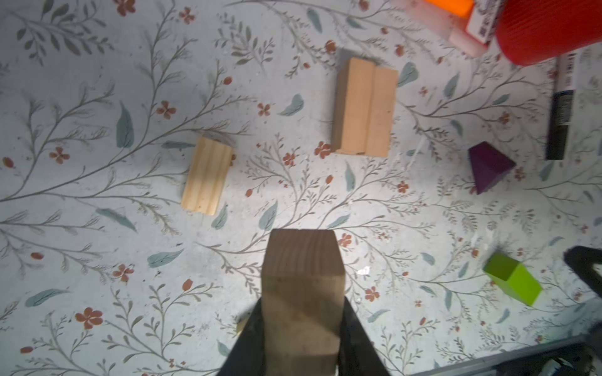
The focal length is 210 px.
<question>Hooking the purple block at pixel column 492, row 165 and towing it leftward across the picture would take it which way, toward the centre or away from the centre?</question>
<answer>toward the centre</answer>
<question>Suppose each object is pasted where the other one was. Is the tan wood block at pixel column 212, row 157 now to the left or right of the purple block at pixel column 492, row 165?</question>
<answer>right</answer>
